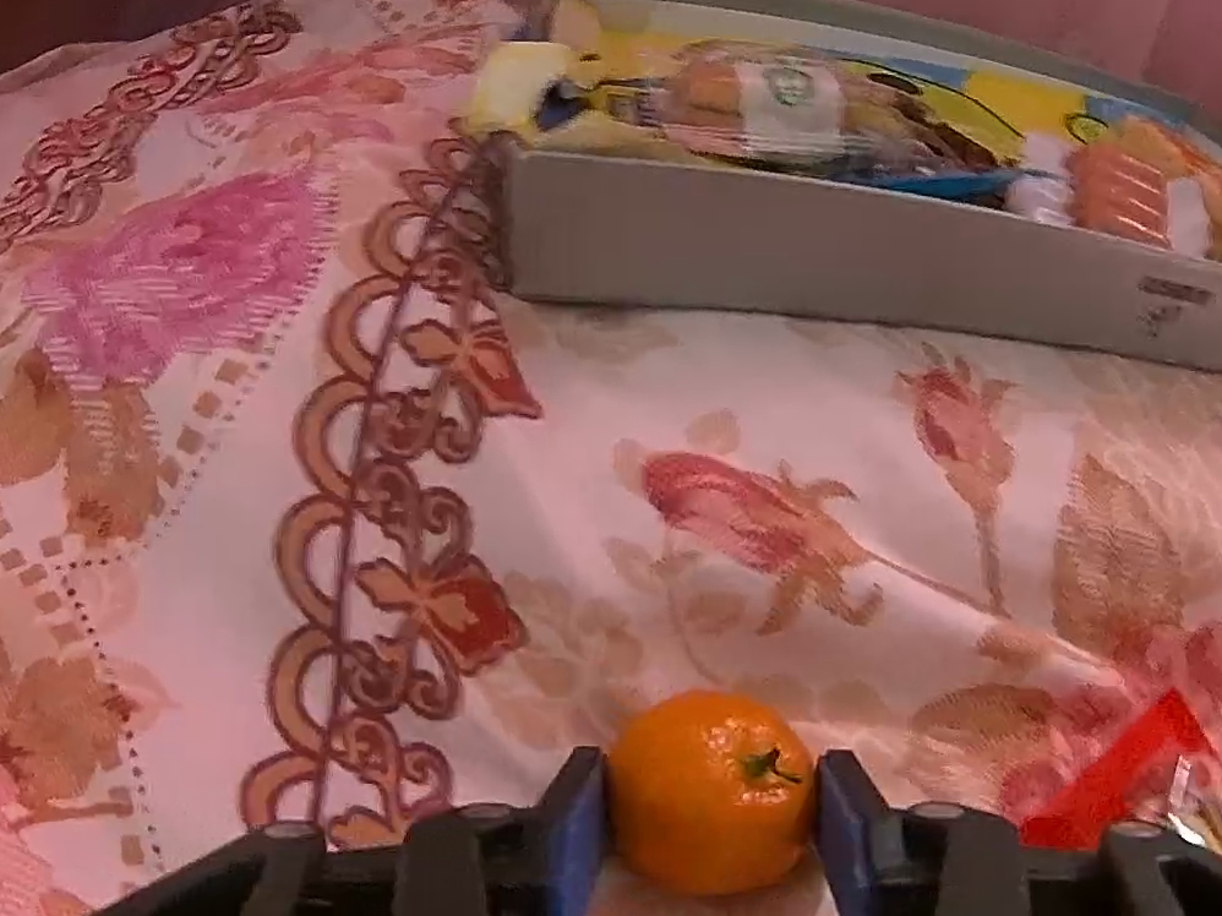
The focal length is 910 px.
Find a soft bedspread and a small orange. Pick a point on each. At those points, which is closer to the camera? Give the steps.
Soft bedspread: pixel (94, 503), depth ~ 16.0 cm
Small orange: pixel (709, 794), depth ~ 13.1 cm
Depths: 13.1 < 16.0
Answer: small orange
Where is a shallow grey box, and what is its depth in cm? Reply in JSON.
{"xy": [952, 265], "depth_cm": 20.6}
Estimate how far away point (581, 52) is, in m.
0.331
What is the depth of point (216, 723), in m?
0.146
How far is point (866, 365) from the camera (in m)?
0.209
